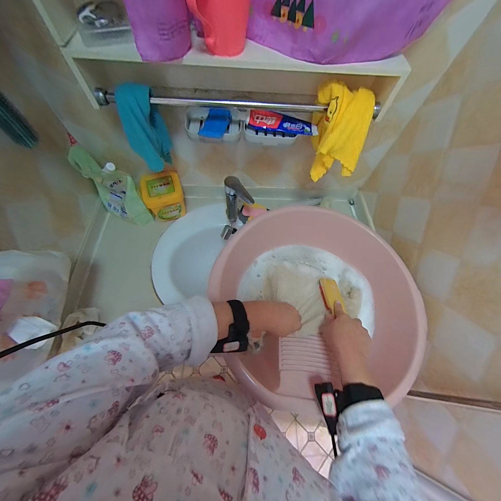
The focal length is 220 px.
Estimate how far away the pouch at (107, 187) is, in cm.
65.5
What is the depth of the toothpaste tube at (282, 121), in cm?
51.7
